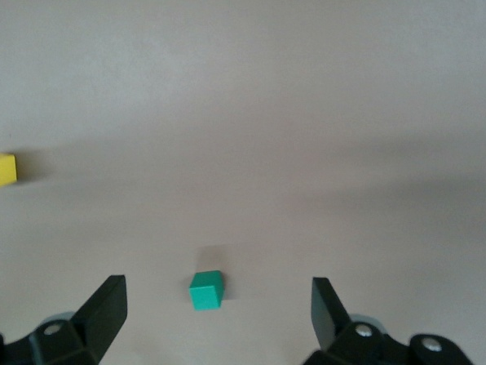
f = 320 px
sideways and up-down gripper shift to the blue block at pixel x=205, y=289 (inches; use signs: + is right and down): -2.1, 7.8
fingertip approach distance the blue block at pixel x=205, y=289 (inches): 14.9
